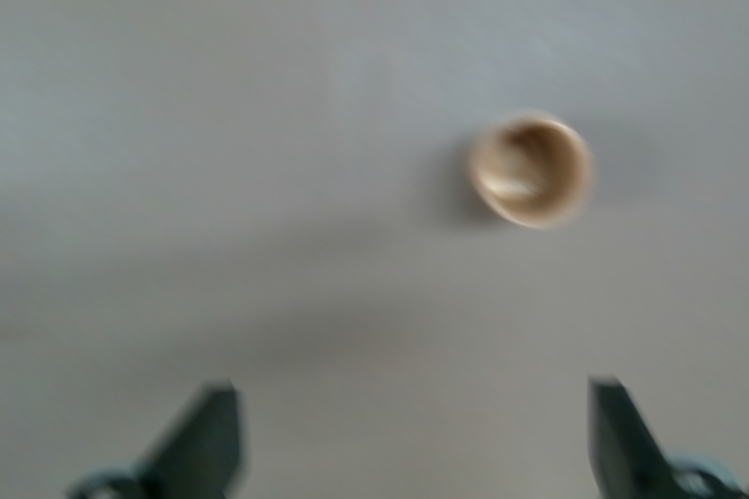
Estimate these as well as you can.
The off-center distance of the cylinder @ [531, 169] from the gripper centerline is 8.1 centimeters right.
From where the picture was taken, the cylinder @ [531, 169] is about 56.0 centimeters away.
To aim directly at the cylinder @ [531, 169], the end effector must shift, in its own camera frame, up.
